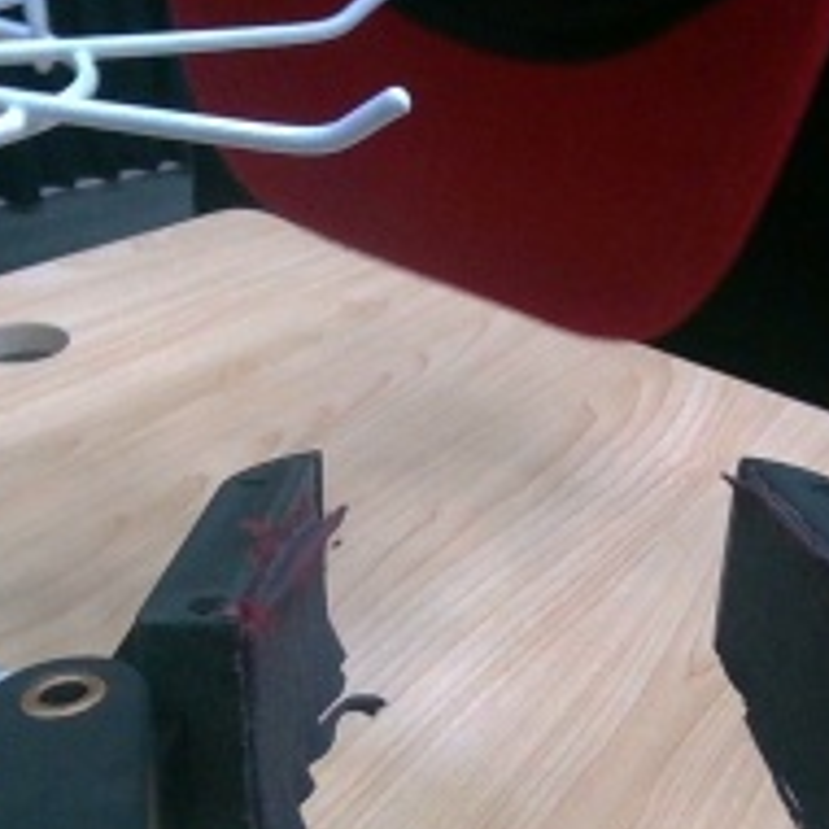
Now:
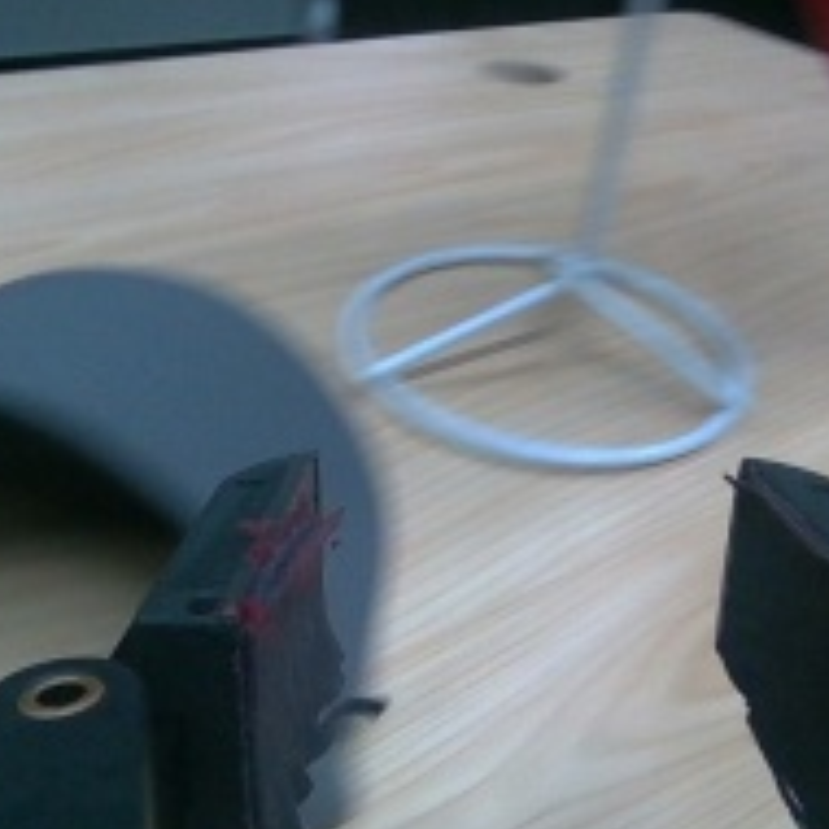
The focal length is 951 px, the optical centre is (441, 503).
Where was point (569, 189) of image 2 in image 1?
[45, 535]
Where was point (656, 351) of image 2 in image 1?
hidden
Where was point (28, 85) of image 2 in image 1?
out of view
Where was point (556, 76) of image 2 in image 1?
[66, 339]
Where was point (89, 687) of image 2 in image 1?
on the gripper
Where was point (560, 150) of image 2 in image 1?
[46, 467]
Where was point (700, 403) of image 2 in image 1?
out of view
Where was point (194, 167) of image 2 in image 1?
out of view
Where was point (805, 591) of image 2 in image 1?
on the gripper
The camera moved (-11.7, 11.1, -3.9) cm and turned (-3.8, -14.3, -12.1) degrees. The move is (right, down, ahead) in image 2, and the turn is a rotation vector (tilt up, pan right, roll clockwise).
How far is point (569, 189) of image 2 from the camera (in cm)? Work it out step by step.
Same point in image 1: (45, 535)
Lens distortion: small
Without the rotation = (45, 535) rotated by (3.8, 14.3, 12.1) degrees = (308, 418)
Shift in x = 308 - 569 = -261 px
Pixels from centre = 308 - 441 = -133 px
Depth = (focal length * move right - pixels from centre * move ahead) / shift = (951 * (-11.7) - (-133) * (-3.9)) / (-261) = (-11126.7 - 518.7) / (-261) = -11645.4 / (-261) = 44.6 cm
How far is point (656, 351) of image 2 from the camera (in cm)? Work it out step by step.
Same point in image 1: hidden, so can't triangulate
Estimated depth: about 33.6 cm
